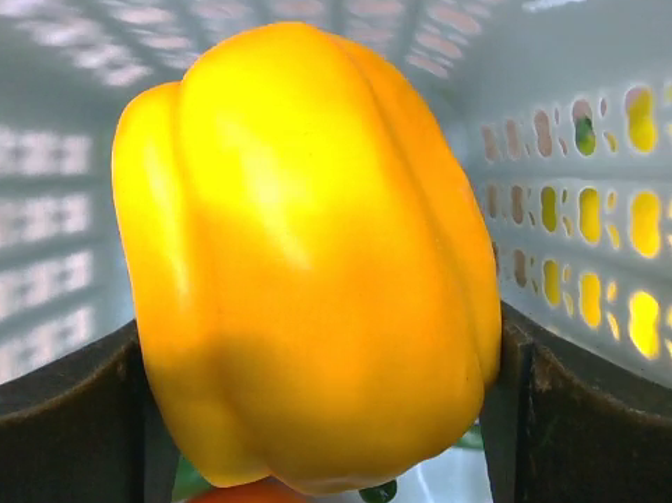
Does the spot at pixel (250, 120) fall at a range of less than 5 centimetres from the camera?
no
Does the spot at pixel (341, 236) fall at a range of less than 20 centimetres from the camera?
yes
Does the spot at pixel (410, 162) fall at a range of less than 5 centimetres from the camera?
no
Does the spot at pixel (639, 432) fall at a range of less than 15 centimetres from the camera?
yes
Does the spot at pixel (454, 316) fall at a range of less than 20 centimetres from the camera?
yes
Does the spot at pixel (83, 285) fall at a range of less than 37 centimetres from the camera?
yes
